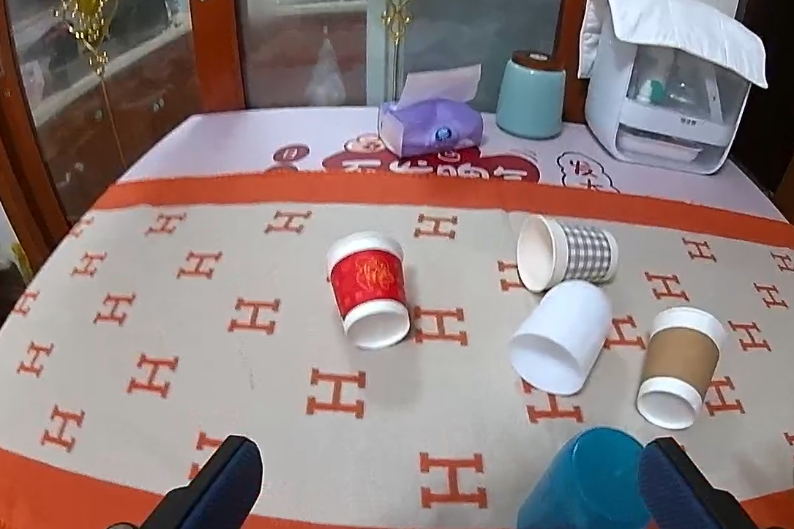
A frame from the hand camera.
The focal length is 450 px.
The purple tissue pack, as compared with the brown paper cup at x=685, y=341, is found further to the left in the image.
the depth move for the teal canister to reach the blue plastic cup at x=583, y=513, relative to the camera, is closer
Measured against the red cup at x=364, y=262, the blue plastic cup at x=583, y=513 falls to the right in the image.
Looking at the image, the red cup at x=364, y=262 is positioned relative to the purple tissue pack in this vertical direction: down.
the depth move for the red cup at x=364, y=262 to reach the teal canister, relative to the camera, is farther
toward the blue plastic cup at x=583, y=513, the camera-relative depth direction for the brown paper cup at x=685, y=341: closer
